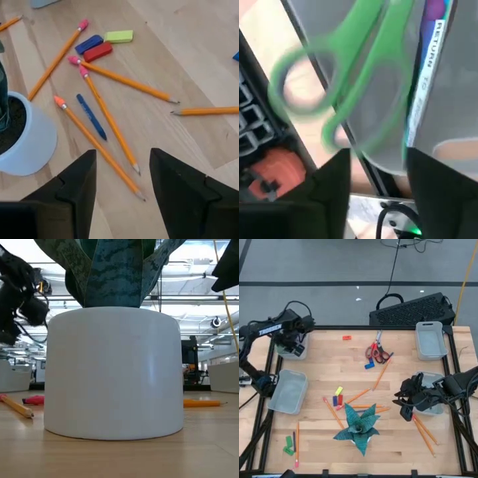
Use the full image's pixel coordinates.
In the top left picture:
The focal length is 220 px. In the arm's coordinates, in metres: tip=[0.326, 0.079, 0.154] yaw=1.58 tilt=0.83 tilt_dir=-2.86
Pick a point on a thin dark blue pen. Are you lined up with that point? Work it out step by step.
Thin dark blue pen: pixel (90, 116)
Going straight down, the gripper lands at: (149, 192)
Offset right in the picture ≈ -0.074 m
Offset up in the picture ≈ 0.107 m
Picture right, in the arm's axes = (cos(yaw), sin(yaw)) = (cos(1.58), sin(1.58)) = (-0.009, 1.000)
Picture up, in the arm's axes = (-sin(yaw), cos(yaw)) = (-1.000, -0.009)
Move = offset right × picture right + offset up × picture up = -0.074 × (-0.009, 1.000) + 0.107 × (-1.000, -0.009) = (-0.106, -0.075) m
New position = tip + move = (0.326, 0.079) + (-0.106, -0.075) = (0.220, 0.004) m
Distance to move = √((-0.106)² + (-0.075)²) = 0.130 m
Lined up (within 0.02 m)? 0.130 ≥ 0.02, so no
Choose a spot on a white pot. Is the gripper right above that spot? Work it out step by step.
White pot: pixel (14, 143)
Going straight down, the gripper lands at: (149, 192)
Offset right in the picture ≈ -0.146 m
Offset up in the picture ≈ 0.052 m
Picture right, in the arm's axes = (cos(yaw), sin(yaw)) = (cos(1.58), sin(1.58)) = (-0.009, 1.000)
Picture up, in the arm's axes = (-sin(yaw), cos(yaw)) = (-1.000, -0.009)
Move = offset right × picture right + offset up × picture up = -0.146 × (-0.009, 1.000) + 0.052 × (-1.000, -0.009) = (-0.051, -0.146) m
New position = tip + move = (0.326, 0.079) + (-0.051, -0.146) = (0.275, -0.067) m
Distance to move = √((-0.051)² + (-0.146)²) = 0.155 m
Lined up (within 0.02 m)? 0.155 ≥ 0.02, so no
